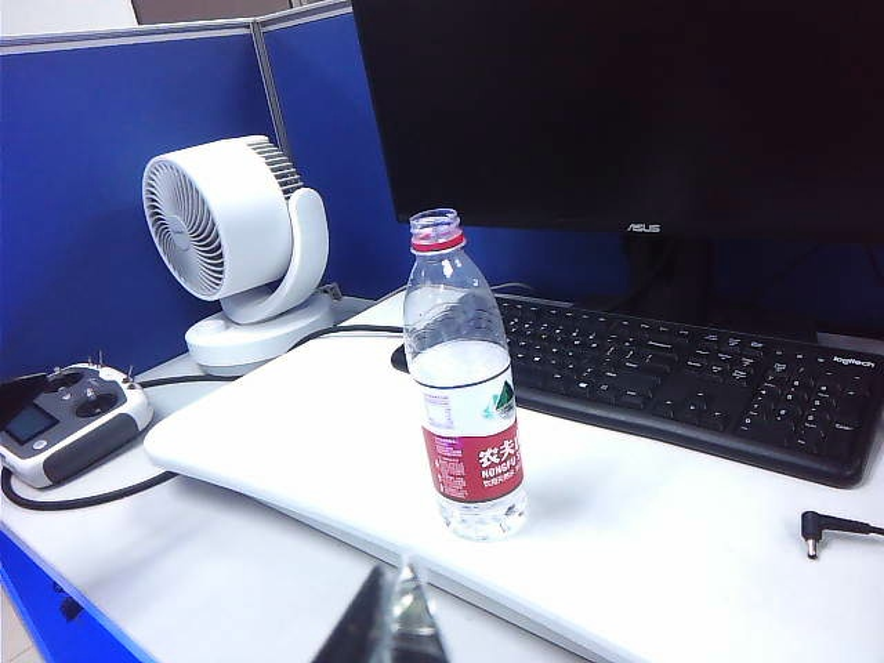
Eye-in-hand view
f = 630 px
the bottle width estimate:
0.058 m.
the fan seen at (242,249) distance from the bottle seen at (463,401):
0.509 m.
the fan vs the bottle nearer:
The bottle.
